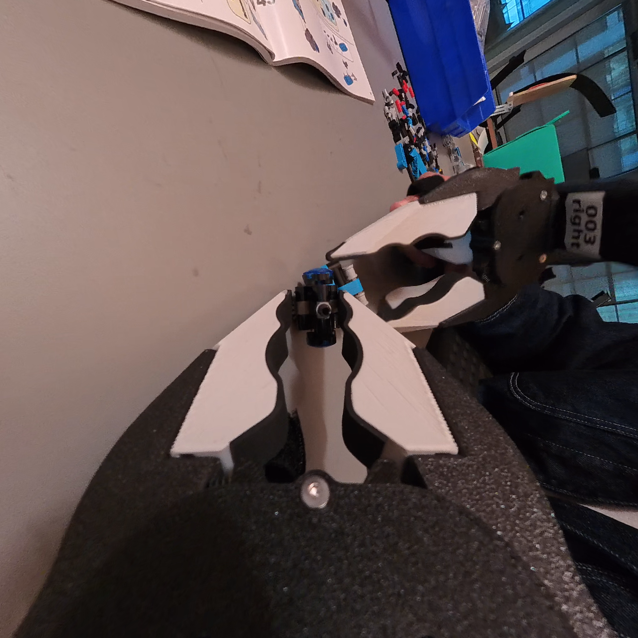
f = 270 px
Operator: Depth to the spot at 9,583, please. Roughly is fine.
Robot: 7 centimeters
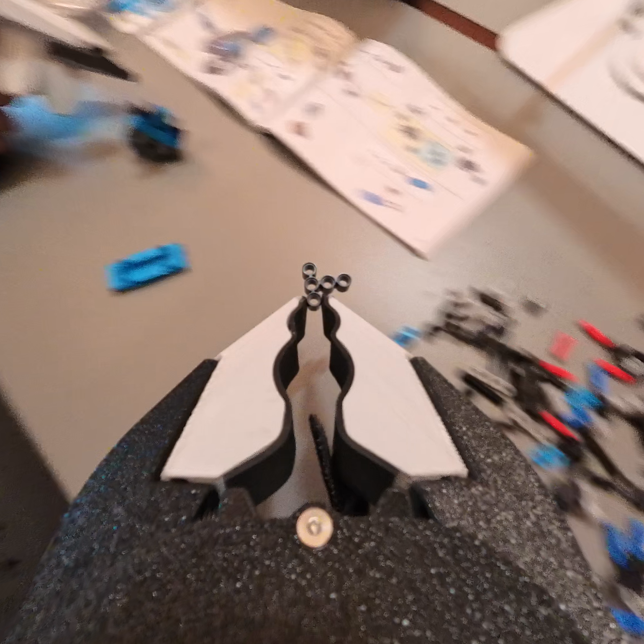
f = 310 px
Operator: Depth to the spot at 118,86, please. Roughly is fine.
Robot: 31 centimeters
